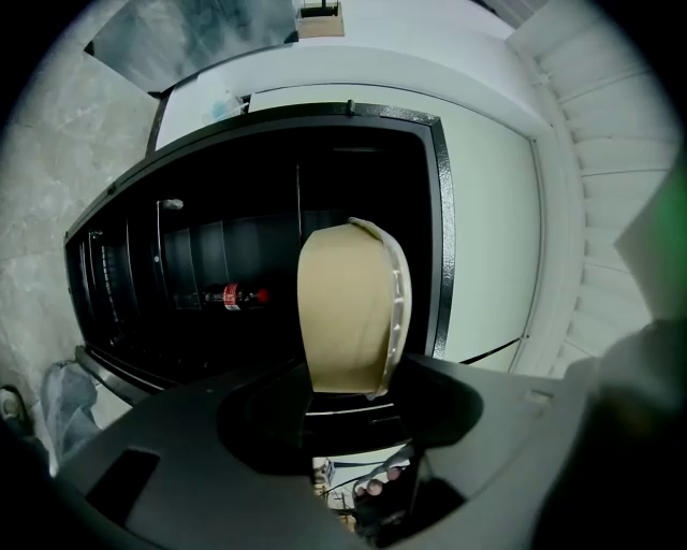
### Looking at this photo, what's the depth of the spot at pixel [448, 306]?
about 6.9 in

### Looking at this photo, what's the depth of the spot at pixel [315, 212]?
about 17.1 in

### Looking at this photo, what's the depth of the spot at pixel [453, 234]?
about 6.4 in

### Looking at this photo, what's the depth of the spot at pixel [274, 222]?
about 16.9 in

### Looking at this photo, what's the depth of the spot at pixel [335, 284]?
about 3.0 in

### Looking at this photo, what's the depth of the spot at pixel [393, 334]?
about 2.9 in

